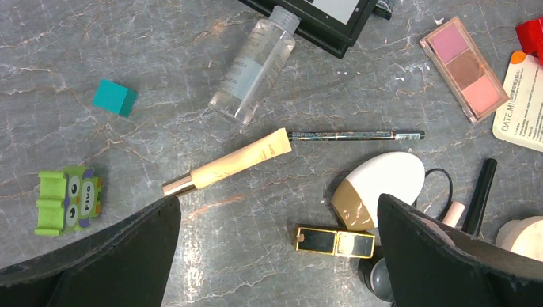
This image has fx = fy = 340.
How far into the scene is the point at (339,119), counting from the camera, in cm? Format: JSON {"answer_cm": 34.6}
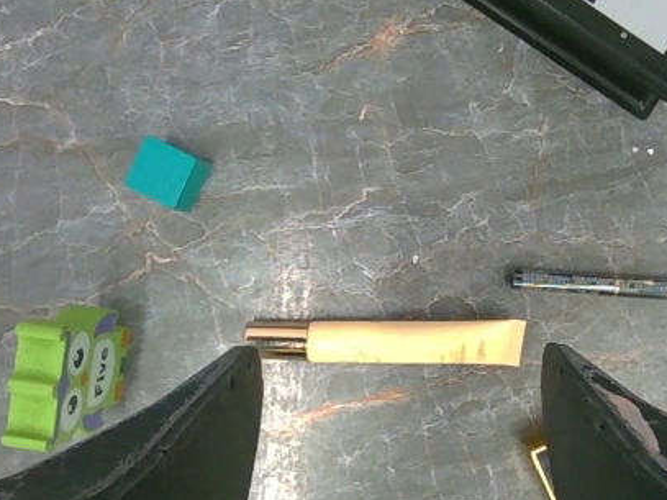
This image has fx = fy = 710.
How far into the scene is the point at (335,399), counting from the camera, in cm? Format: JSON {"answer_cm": 33.4}
